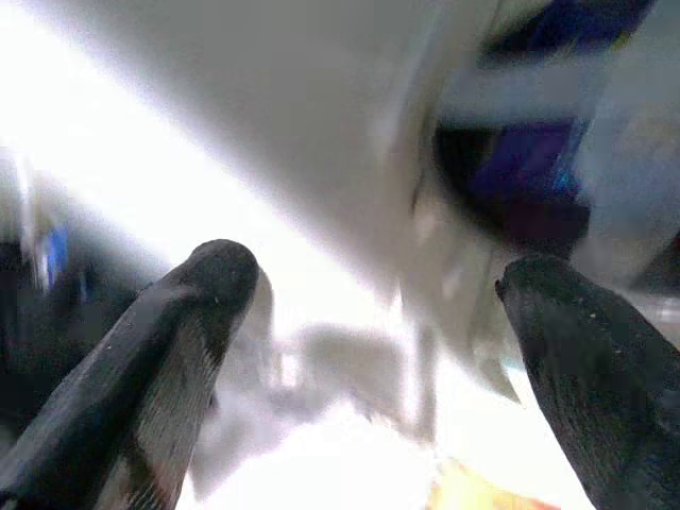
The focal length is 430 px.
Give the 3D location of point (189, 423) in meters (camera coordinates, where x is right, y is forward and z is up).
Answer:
(-0.026, 0.073, -0.030)

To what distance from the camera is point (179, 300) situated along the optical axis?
71mm

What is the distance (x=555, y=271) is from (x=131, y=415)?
7.8cm

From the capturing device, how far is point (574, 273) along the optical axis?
0.268 feet

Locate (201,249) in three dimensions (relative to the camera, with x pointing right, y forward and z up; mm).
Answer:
(-31, 94, 1)

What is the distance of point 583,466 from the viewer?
0.235 feet

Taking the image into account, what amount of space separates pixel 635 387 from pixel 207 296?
0.227ft

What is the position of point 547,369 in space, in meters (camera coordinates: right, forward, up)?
(0.040, 0.081, -0.023)

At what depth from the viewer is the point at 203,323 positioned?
75 millimetres

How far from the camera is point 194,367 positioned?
0.07 meters

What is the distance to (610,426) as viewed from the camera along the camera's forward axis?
65mm

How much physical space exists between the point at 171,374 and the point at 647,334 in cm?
7.3

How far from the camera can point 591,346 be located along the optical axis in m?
0.07

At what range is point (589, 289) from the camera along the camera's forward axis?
0.246 ft

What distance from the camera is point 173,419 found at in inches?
2.62

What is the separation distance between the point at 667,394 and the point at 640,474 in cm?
1.3
